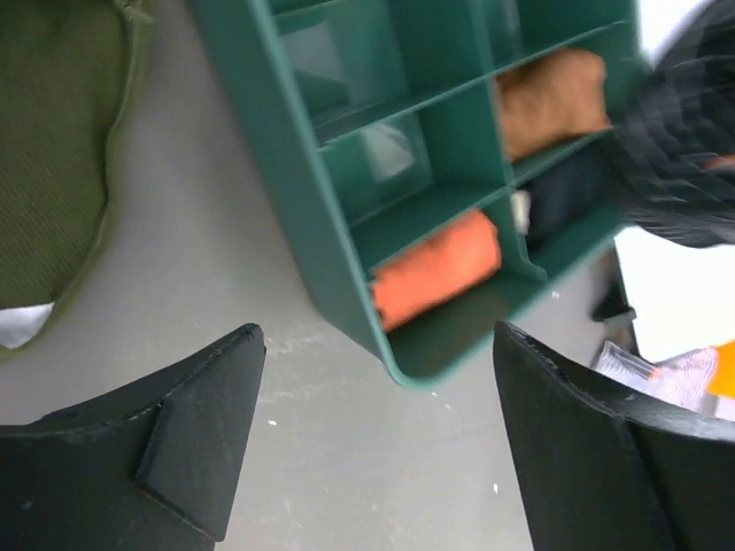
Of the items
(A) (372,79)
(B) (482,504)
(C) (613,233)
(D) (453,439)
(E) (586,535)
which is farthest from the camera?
(B) (482,504)

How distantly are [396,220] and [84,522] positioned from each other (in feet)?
0.685

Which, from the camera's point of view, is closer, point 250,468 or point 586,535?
point 586,535

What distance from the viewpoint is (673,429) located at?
0.062 metres

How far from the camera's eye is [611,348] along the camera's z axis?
477 mm

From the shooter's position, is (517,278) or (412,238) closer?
(412,238)

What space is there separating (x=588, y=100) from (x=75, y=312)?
0.300 metres

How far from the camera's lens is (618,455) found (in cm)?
7.0

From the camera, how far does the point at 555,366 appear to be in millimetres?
102

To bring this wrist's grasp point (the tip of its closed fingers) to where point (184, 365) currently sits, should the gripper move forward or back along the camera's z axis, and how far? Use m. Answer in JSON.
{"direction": "back", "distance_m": 0.044}

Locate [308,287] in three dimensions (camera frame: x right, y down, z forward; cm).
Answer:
(-3.8, 0.7, 26.2)

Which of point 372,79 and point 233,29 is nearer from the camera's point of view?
point 233,29

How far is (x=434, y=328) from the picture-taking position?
246 mm

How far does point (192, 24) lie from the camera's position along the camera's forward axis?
8.02 inches

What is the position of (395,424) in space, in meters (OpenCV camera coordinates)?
(0.016, 0.107, 0.325)

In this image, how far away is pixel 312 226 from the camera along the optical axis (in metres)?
0.197

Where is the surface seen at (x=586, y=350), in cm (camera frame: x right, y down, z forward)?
(21.9, 7.6, 45.9)

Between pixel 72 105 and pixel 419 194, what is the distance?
184mm

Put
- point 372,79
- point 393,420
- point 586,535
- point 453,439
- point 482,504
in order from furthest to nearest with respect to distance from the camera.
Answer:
point 482,504, point 453,439, point 393,420, point 372,79, point 586,535

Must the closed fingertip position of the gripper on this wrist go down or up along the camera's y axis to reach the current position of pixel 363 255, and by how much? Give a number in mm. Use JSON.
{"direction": "up", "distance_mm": 30}

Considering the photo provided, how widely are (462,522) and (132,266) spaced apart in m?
0.347

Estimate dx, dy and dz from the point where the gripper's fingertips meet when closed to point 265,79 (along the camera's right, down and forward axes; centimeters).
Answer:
(-4.0, -9.1, 1.4)

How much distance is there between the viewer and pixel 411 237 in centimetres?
22.8

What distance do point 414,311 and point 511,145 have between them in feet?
0.387

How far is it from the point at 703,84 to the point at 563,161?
143 millimetres

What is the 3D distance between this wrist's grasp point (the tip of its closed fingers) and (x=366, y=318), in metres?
0.042

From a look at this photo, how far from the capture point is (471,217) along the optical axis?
0.822 feet
